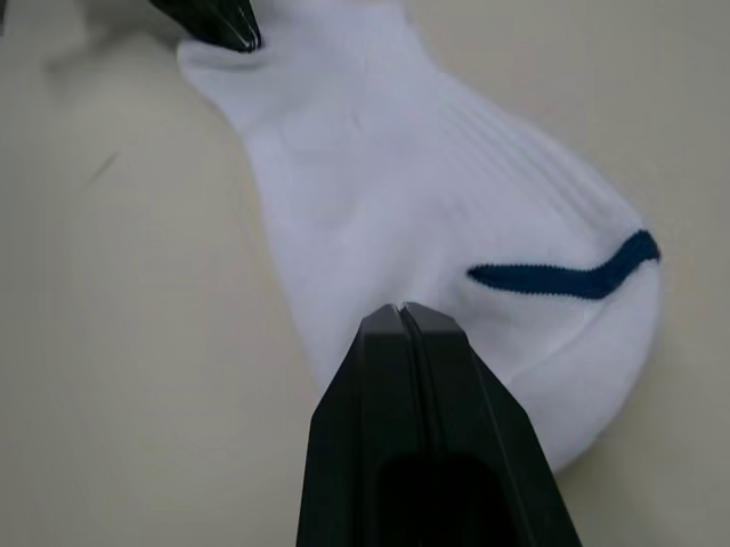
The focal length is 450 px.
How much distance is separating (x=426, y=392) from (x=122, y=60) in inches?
8.25

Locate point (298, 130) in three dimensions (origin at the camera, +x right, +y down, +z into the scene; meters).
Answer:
(-0.024, -0.050, 0.158)

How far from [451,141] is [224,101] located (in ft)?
0.294

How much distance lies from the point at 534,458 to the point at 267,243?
0.092 meters

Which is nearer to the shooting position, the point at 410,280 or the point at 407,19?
the point at 410,280

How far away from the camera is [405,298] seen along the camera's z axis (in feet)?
0.348

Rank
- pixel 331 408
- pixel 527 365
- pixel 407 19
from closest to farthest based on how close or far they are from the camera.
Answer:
pixel 331 408 < pixel 527 365 < pixel 407 19

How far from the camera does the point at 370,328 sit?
0.076 m

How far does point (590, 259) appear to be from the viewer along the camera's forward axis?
10.9 cm

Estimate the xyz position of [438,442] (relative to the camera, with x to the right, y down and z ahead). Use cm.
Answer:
(1.0, 2.2, 5.8)

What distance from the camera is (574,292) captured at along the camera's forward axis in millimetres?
104

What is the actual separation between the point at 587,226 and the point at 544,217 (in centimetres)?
1.1

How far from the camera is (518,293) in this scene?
103mm

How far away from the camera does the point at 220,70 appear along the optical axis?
0.179 m

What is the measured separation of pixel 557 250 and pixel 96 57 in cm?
21.1

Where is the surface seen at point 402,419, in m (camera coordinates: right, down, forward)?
(0.005, 0.020, 0.060)

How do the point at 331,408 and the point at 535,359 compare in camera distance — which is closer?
the point at 331,408

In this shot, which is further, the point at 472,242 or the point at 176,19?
the point at 176,19

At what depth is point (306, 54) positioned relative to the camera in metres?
0.179

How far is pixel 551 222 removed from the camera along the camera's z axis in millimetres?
116

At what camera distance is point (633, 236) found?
11.2 centimetres

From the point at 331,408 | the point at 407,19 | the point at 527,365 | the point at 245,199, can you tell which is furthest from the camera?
the point at 407,19

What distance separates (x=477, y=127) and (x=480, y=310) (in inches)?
2.91
